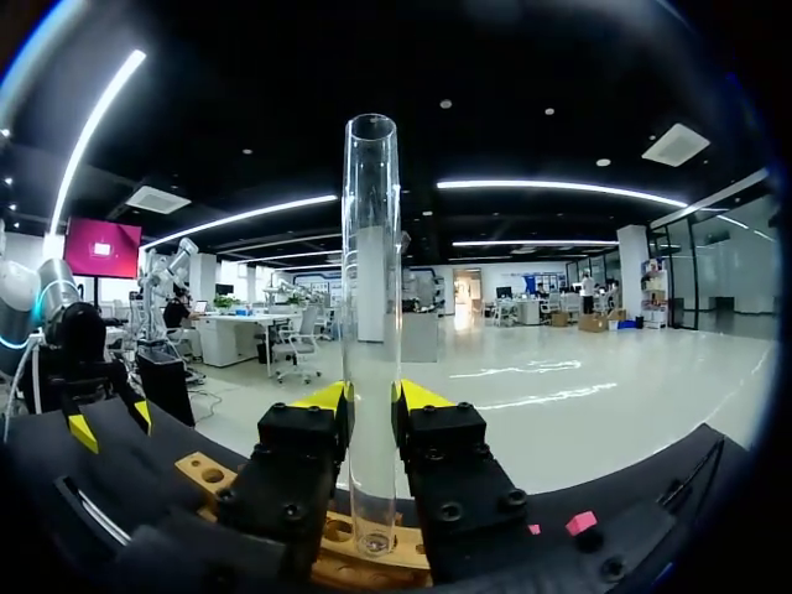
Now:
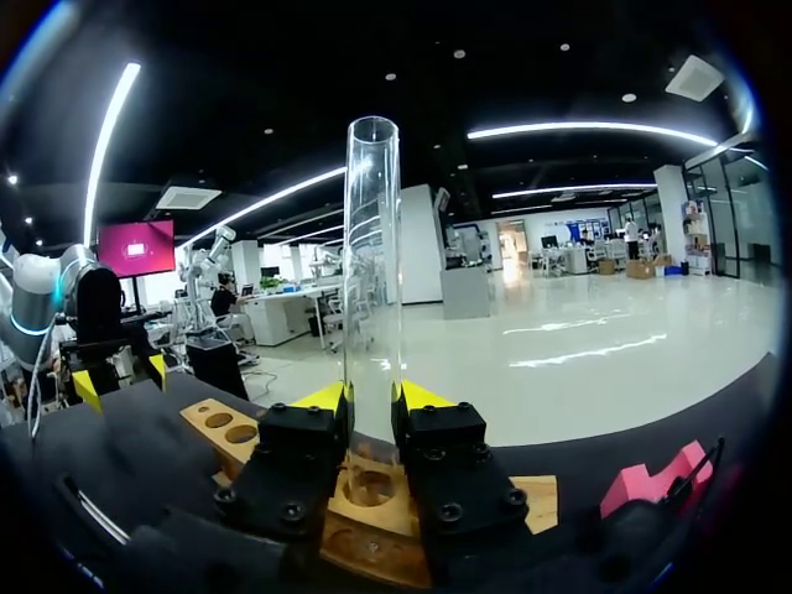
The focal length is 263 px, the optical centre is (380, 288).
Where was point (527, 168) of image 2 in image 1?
[491, 221]
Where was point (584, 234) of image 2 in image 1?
[540, 286]
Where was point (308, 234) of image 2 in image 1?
[267, 257]
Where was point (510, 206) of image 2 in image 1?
[469, 254]
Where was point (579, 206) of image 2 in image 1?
[538, 259]
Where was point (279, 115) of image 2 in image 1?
[260, 132]
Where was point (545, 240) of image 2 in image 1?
[499, 290]
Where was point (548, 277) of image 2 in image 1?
[499, 326]
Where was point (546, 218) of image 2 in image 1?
[503, 268]
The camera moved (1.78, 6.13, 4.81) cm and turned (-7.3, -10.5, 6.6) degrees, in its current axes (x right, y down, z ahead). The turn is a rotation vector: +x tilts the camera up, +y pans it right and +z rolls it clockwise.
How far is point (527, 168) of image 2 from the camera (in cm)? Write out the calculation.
Match in image 1: (491, 221)
Lens distortion: too large to triangulate
Estimated depth ≈ 410.0 cm
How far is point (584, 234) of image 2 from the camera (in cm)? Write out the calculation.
Match in image 1: (540, 286)
Lens distortion: too large to triangulate
Estimated depth ≈ 468.2 cm
